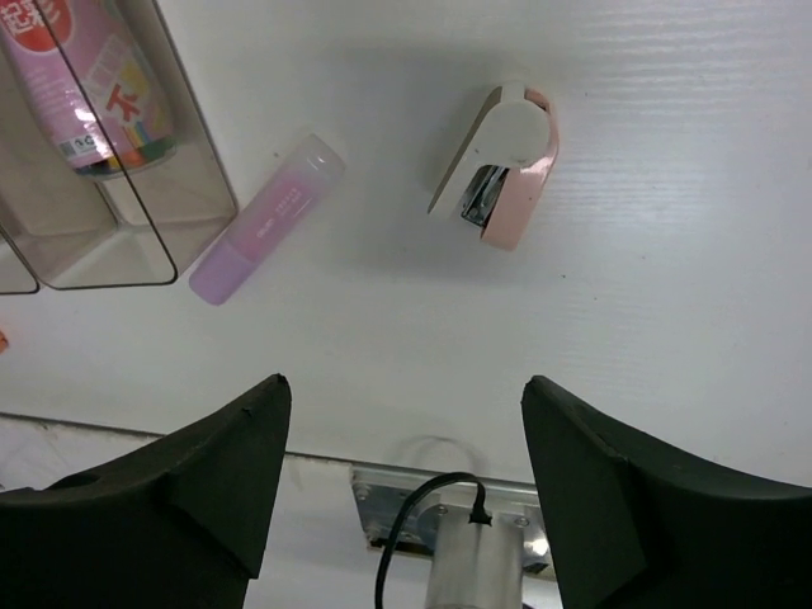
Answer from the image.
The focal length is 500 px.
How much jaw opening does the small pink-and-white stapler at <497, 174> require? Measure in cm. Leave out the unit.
3.5
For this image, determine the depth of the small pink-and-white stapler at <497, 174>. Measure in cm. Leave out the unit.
19.8
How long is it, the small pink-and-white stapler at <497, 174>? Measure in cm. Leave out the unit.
5.7
